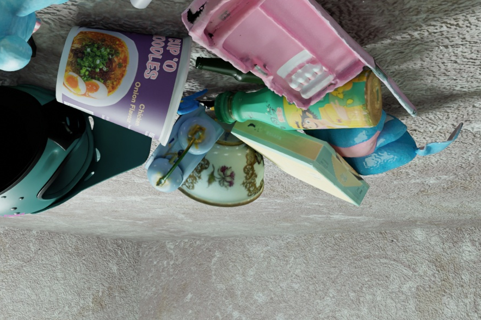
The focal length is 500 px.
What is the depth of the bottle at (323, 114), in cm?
63.8
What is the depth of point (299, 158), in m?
0.717
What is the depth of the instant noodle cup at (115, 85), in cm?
52.7
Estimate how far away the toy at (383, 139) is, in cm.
71.3
